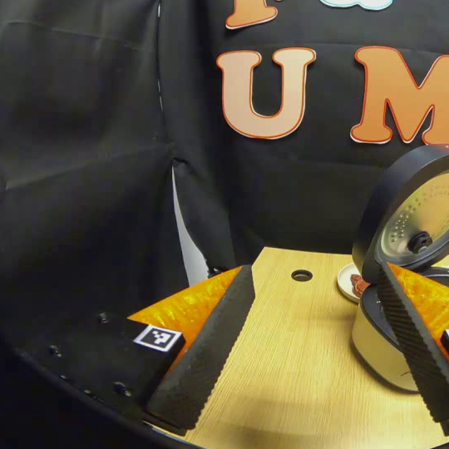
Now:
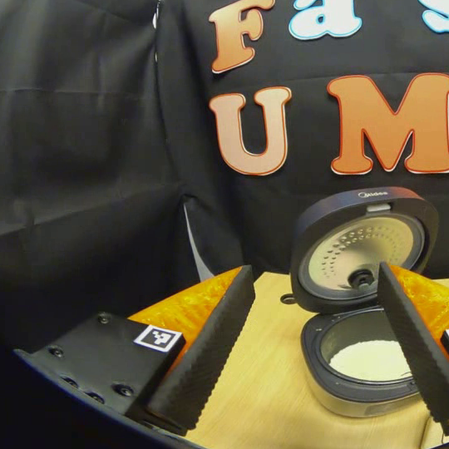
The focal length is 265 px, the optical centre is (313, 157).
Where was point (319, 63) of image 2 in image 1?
[346, 31]
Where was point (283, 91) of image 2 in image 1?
[308, 52]
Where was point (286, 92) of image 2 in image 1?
[310, 54]
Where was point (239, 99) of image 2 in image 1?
[255, 57]
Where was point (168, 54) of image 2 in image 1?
[173, 8]
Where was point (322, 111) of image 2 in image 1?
[345, 77]
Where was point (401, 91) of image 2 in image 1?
[425, 67]
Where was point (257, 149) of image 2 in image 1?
[268, 110]
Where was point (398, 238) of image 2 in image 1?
out of view
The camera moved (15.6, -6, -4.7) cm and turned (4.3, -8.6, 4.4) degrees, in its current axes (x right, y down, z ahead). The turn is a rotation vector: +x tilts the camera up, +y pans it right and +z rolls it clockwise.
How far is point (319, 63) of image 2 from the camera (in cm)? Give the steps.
Same point in image 1: (346, 31)
Lens distortion: too large to triangulate
Depth by eye ≈ 75.0 cm
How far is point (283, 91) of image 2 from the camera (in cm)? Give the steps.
Same point in image 1: (308, 52)
Lens distortion: too large to triangulate
Depth by eye ≈ 78.7 cm
